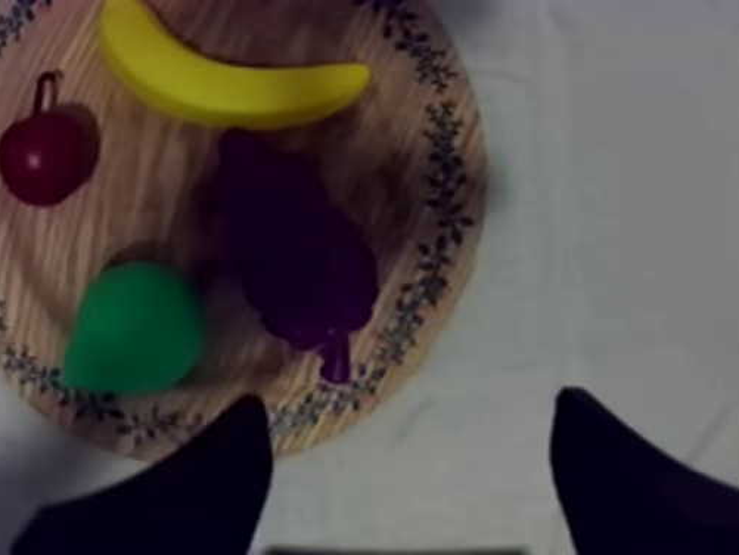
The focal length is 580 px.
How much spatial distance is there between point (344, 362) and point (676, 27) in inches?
11.61

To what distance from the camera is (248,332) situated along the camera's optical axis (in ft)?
0.974

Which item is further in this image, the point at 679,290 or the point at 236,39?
the point at 679,290

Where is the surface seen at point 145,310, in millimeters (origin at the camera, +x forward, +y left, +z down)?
(237, 98, 14)

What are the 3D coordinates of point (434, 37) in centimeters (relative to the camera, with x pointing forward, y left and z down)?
(28.0, -3.2, -12.5)

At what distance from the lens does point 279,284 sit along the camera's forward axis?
25.2 centimetres

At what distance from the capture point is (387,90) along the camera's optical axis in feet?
0.931

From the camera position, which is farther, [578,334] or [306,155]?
[578,334]

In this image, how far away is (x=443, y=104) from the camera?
11.34 inches

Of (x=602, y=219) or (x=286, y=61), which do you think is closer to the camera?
(x=286, y=61)

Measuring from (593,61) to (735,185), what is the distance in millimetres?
145

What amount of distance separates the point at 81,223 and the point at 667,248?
35.0 centimetres

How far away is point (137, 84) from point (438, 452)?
263 millimetres

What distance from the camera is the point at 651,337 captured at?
35.0 centimetres

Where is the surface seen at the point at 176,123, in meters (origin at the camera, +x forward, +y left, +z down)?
(0.272, 0.099, -0.077)

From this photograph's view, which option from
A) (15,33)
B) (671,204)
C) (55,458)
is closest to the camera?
(15,33)

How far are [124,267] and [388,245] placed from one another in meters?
0.134

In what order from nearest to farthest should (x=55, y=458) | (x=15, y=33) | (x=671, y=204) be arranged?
(x=15, y=33)
(x=55, y=458)
(x=671, y=204)

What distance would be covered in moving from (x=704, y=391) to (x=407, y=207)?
0.270 m

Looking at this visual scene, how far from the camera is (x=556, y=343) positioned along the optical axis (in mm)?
336

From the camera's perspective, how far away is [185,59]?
0.780 ft

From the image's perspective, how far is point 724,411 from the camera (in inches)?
14.97

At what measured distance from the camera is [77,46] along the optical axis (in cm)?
24.9
